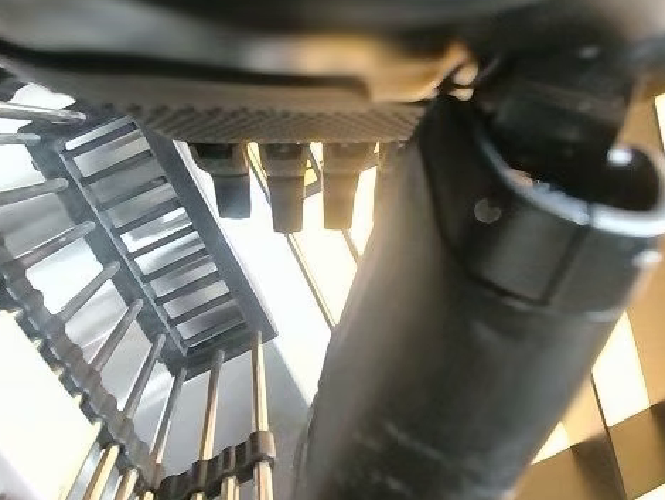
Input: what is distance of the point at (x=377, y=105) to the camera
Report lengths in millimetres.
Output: 66 millimetres.
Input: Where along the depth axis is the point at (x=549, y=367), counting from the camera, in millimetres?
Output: 55 millimetres.
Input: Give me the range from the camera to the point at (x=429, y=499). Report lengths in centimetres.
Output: 6.5 centimetres.
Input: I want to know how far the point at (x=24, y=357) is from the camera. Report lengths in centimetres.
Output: 16.5 centimetres.
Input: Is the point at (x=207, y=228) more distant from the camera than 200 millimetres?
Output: Yes.
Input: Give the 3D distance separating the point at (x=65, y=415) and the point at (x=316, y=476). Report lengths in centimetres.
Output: 14.4 centimetres.
